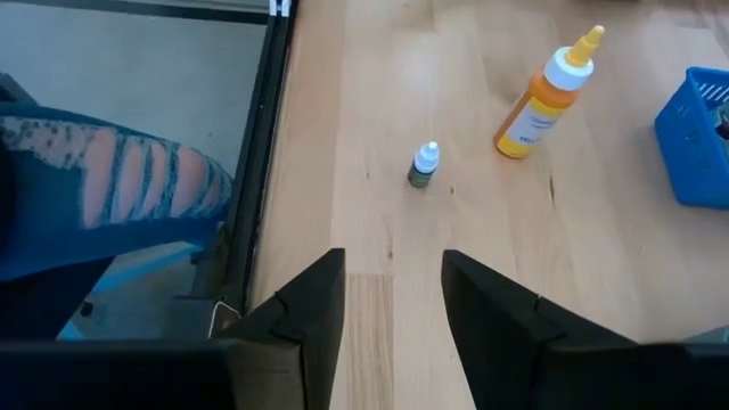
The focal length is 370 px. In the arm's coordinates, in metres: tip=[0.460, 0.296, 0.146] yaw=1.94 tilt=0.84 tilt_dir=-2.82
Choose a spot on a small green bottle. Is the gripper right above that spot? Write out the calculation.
Small green bottle: pixel (424, 165)
Where the gripper would land: (367, 338)
Gap right in the picture ≈ 0.040 m
Gap up in the picture ≈ 0.117 m
Picture right, in the arm's axes = (cos(yaw), sin(yaw)) = (cos(1.94), sin(1.94)) = (-0.361, 0.933)
Picture up, in the arm's axes = (-sin(yaw), cos(yaw)) = (-0.933, -0.361)
Move = gap right × picture right + gap up × picture up = 0.040 × (-0.361, 0.933) + 0.117 × (-0.933, -0.361) = (-0.124, -0.005) m
Goal = tip + move = (0.460, 0.296) + (-0.124, -0.005) = (0.336, 0.291) m
Length of the move = √((-0.124)² + (-0.005)²) = 0.124 m
Lined up (within 0.02 m)? 0.124 ≥ 0.02, so no
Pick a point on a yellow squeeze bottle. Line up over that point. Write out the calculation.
Yellow squeeze bottle: pixel (545, 101)
Where the gripper would land: (367, 338)
Gap right in the picture ≈ 0.123 m
Gap up in the picture ≈ 0.153 m
Picture right, in the arm's axes = (cos(yaw), sin(yaw)) = (cos(1.94), sin(1.94)) = (-0.361, 0.933)
Picture up, in the arm's axes = (-sin(yaw), cos(yaw)) = (-0.933, -0.361)
Move = gap right × picture right + gap up × picture up = 0.123 × (-0.361, 0.933) + 0.153 × (-0.933, -0.361) = (-0.187, 0.060) m
Goal = tip + move = (0.460, 0.296) + (-0.187, 0.060) = (0.273, 0.356) m
Length of the move = √((-0.187)² + 0.060²) = 0.196 m
Lined up before moving (within 0.02 m)? 0.196 ≥ 0.02, so no
